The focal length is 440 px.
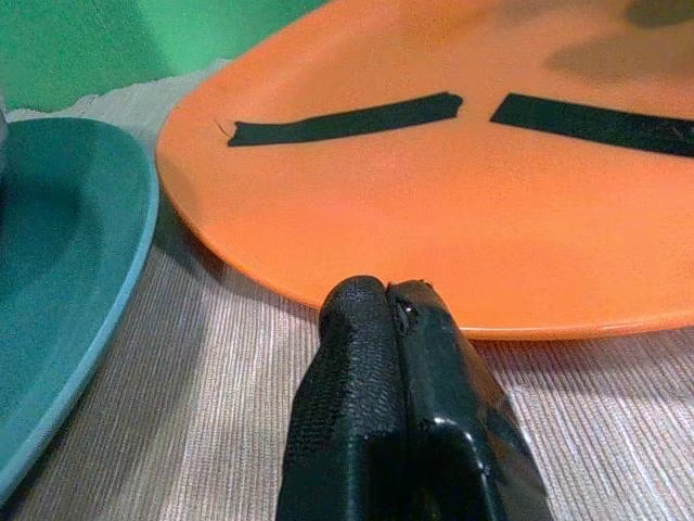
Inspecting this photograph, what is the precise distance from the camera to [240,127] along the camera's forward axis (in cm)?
19.2

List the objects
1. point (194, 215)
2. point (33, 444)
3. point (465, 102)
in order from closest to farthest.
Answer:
point (33, 444), point (194, 215), point (465, 102)

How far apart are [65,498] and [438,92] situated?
176mm

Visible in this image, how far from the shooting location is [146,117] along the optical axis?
240 mm

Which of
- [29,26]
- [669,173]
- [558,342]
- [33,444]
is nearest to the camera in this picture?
[33,444]

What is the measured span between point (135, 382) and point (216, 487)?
0.130 ft

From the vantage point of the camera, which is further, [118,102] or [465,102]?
[118,102]

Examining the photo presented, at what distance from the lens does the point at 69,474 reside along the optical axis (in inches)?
3.91

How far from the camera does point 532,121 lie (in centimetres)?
15.1

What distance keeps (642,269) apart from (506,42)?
0.136 m

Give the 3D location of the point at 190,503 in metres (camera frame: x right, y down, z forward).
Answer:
(-0.032, 0.049, 0.089)

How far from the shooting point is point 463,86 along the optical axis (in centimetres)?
17.8

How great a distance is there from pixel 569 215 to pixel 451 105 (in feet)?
0.245

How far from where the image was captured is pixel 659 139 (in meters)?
0.128

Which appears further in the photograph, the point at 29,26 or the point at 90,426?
the point at 29,26

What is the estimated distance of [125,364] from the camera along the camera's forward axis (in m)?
0.119

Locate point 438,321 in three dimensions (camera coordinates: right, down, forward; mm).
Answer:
(15, 10, 74)

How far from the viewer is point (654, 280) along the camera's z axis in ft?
0.302

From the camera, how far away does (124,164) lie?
0.138 meters

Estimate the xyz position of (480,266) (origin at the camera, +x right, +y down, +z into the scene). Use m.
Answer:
(0.032, 0.001, 0.109)

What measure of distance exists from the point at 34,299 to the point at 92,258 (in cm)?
2.2

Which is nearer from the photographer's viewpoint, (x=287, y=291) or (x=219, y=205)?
(x=287, y=291)
